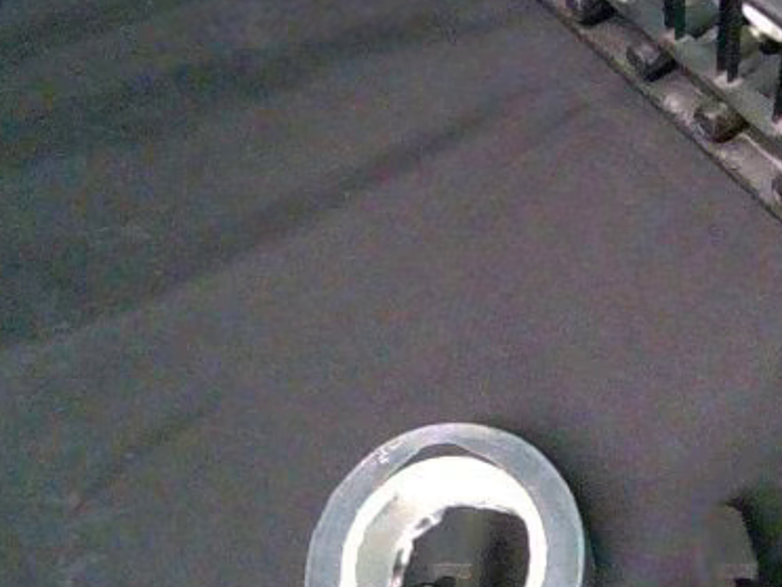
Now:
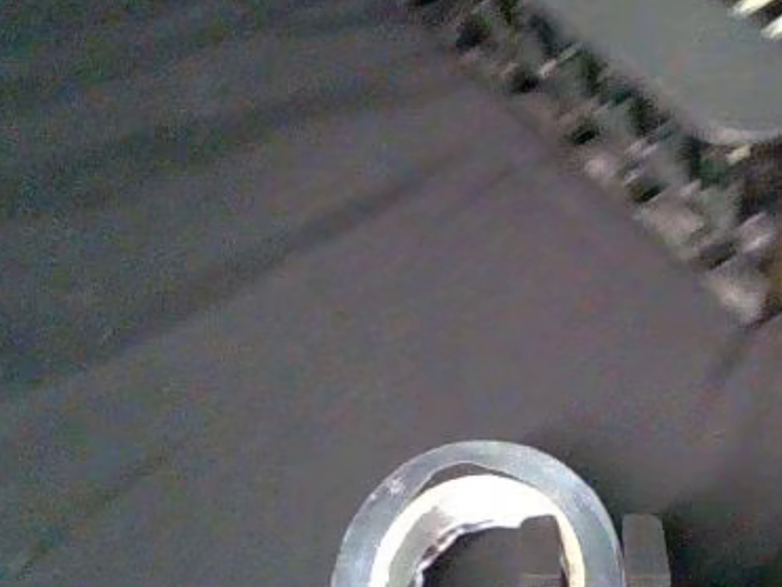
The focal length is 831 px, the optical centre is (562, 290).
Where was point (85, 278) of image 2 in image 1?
[136, 214]
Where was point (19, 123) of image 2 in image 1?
[71, 54]
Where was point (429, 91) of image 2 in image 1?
[493, 23]
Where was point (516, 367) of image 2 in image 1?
[585, 314]
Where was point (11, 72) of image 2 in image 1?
[62, 2]
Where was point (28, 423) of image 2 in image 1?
[79, 361]
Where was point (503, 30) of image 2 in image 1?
out of view
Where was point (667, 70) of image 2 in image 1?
out of view
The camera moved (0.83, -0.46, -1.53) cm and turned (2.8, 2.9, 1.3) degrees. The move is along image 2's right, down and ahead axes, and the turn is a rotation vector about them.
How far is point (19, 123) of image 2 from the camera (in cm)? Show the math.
Same point in image 1: (71, 54)
Lens distortion: small
With the camera's turn undone = (71, 54) rotated by (-2.8, -2.9, -1.3) degrees = (14, 102)
Parallax in y = 102 - 123 = -21 px
Pixels from centre = 102 - 290 = -188 px
Depth = (focal length * move down - pixels from centre * move ahead) / parallax = (831 * (-0.46) - (-188) * (-1.53)) / (-21) = (-382.26 - 287.64) / (-21) = -669.9 / (-21) = 31.9 cm
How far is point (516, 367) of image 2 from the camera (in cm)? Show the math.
Same point in image 1: (585, 314)
Lens distortion: small
With the camera's turn undone = (585, 314) rotated by (-2.8, -2.9, -1.3) degrees = (544, 355)
Parallax in x = 544 - 516 = 28 px
Pixels from centre = 544 - 562 = -18 px
Depth = (focal length * move right - pixels from centre * move ahead) / parallax = (831 * 0.83 - (-18) * (-1.53)) / 28 = (689.73 - 27.54) / 28 = 662.19 / 28 = 23.6 cm
